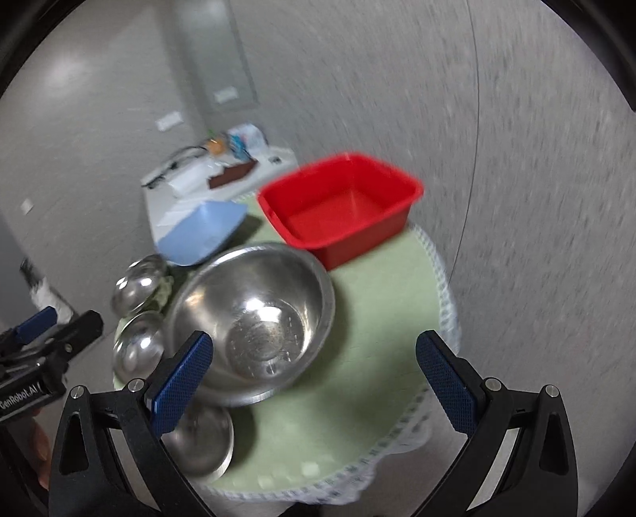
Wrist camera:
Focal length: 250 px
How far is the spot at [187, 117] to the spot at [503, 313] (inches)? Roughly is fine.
around 81in
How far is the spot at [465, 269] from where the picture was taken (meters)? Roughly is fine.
around 0.55m
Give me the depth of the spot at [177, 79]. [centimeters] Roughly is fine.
around 116cm
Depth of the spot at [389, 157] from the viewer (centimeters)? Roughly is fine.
around 55cm
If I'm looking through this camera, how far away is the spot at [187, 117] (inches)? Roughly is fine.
around 54in
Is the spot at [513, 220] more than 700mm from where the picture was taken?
no
